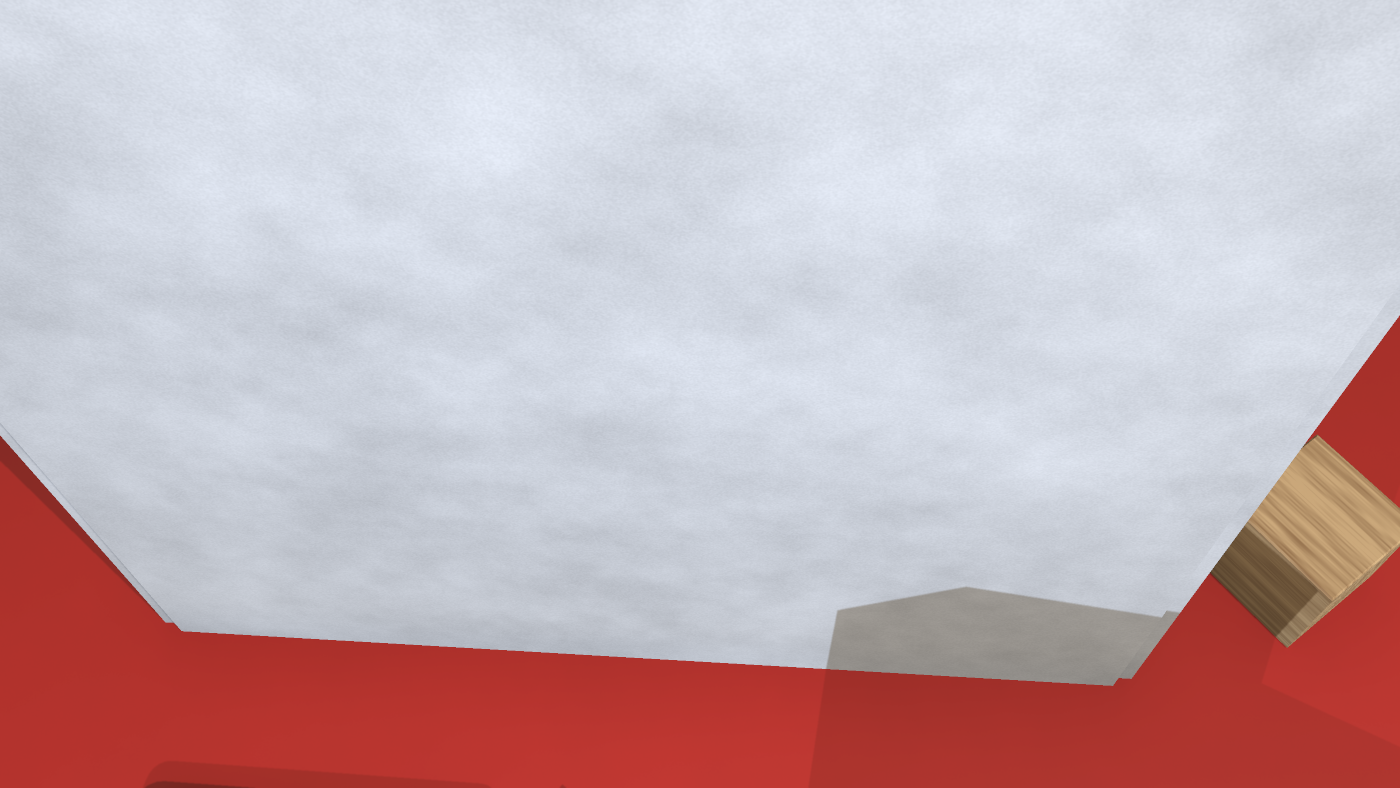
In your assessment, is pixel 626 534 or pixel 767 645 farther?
pixel 767 645

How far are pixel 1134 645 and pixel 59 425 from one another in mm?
391

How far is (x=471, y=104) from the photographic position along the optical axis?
1.030 ft

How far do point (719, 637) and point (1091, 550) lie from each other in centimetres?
16.0

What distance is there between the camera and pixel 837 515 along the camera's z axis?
47.7 centimetres

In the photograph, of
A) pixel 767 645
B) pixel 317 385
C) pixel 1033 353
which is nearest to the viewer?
pixel 1033 353

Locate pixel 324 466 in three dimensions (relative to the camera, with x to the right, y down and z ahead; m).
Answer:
(-0.121, 0.023, 0.470)

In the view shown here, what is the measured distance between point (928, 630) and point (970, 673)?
0.05 m

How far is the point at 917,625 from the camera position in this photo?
1.823 ft

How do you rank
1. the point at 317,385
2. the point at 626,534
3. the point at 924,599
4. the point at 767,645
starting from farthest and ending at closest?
the point at 767,645, the point at 924,599, the point at 626,534, the point at 317,385

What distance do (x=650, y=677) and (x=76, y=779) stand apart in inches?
9.17

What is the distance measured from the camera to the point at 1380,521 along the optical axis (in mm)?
578

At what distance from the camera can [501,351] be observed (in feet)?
1.32

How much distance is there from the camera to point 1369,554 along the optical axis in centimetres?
57.1

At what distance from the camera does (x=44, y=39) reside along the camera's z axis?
30.5cm

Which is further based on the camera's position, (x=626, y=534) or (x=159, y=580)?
(x=159, y=580)

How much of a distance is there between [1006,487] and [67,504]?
327 millimetres

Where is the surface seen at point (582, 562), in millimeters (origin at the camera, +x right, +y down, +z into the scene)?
(-42, 61, 524)

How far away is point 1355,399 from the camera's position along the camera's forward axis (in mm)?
666

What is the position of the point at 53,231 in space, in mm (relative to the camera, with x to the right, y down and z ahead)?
(-162, -41, 366)

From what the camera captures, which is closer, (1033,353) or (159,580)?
(1033,353)

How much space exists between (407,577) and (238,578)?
0.07 meters

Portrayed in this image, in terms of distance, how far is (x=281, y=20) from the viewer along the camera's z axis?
0.970 ft
